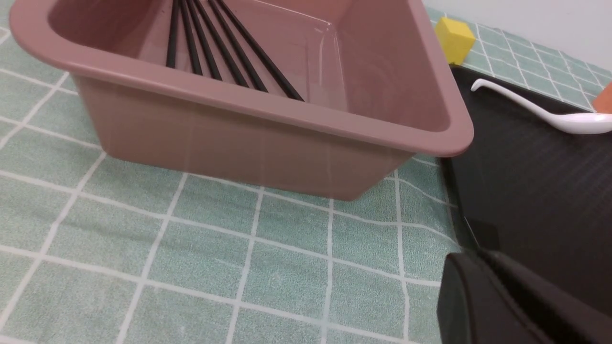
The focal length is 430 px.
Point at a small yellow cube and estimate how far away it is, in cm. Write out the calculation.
Location: (454, 38)
Opposite edges: (448, 18), (465, 58)
Span in the image = √((465 − 448)² + (58 − 18)²) = 43 px
Actual span ≈ 4.8 cm
Distance from the camera = focal length × actual span / span in the image = 430 × 4.8 / 43 = 48.0 cm
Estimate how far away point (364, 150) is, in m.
0.230
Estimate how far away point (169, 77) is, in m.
0.182
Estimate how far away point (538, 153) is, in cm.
41.7
